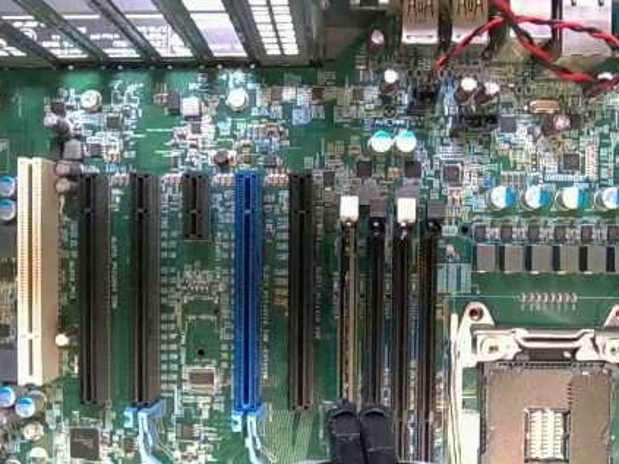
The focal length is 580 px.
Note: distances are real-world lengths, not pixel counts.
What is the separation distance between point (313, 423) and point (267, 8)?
0.150m

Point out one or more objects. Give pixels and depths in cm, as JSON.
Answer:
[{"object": "bare CPU socket", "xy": [549, 412], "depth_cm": 21.7}]

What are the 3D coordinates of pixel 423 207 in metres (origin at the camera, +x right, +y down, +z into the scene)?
(0.044, -0.009, 0.223)

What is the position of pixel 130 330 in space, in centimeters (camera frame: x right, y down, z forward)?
(-7.0, 3.9, 22.4)

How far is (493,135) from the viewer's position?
0.224 meters

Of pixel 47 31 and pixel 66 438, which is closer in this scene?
pixel 47 31

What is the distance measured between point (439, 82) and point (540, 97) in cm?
4.8

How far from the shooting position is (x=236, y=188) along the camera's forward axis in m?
0.219

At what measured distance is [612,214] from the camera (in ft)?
0.725

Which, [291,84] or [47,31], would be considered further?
[291,84]

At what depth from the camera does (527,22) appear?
0.197 meters

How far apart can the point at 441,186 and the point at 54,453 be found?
0.615ft

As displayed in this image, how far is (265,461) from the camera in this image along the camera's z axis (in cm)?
22.1

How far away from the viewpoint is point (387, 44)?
226 mm

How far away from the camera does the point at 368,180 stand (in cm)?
22.6

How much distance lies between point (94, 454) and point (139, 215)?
0.321 feet

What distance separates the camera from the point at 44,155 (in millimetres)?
230
